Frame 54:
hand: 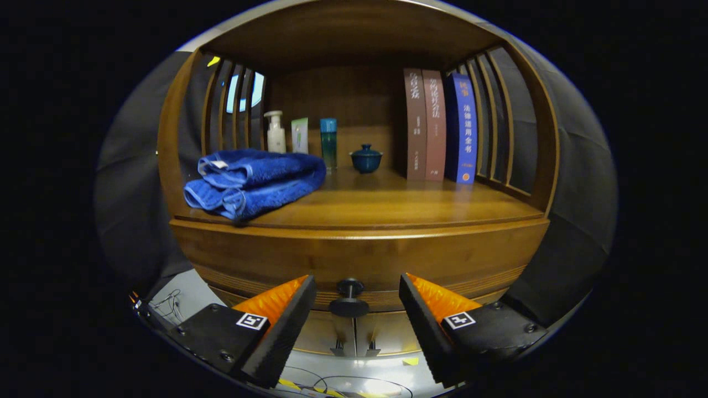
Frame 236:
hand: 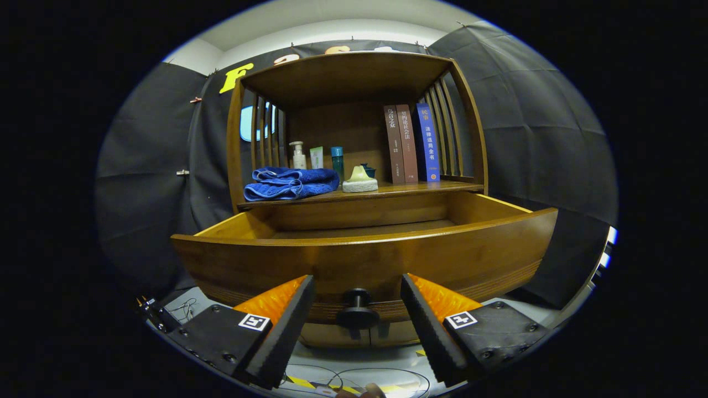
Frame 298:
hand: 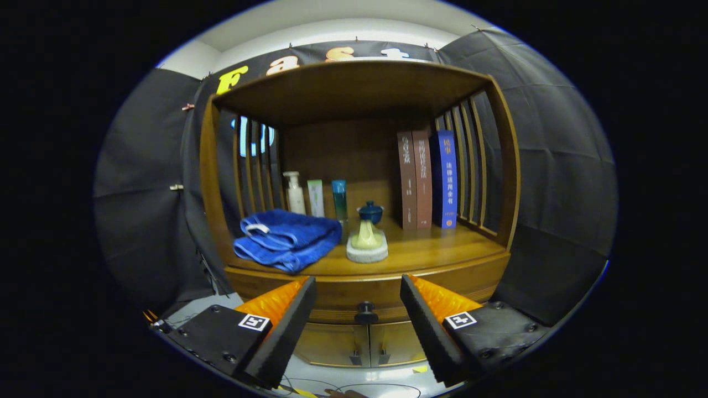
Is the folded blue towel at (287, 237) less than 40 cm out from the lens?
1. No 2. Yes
2
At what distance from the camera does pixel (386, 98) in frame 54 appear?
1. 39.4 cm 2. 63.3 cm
1
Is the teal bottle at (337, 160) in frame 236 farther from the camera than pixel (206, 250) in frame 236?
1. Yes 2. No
1
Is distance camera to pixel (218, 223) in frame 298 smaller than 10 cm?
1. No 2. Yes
1
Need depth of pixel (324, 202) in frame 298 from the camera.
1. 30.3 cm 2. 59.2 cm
2
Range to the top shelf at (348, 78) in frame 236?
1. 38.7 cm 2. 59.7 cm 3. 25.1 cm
1
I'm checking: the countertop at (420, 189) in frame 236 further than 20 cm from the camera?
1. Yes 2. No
1
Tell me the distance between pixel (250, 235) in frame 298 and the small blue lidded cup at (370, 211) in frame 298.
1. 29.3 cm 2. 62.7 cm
1
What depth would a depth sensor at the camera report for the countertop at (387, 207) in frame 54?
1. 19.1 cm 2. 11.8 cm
1
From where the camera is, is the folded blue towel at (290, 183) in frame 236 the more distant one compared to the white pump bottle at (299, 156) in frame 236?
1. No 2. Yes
1
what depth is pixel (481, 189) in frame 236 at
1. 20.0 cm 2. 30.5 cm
2
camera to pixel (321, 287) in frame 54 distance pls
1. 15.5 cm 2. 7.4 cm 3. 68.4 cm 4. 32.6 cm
1
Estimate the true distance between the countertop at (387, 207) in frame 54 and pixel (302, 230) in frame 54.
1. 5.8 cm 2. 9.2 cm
2
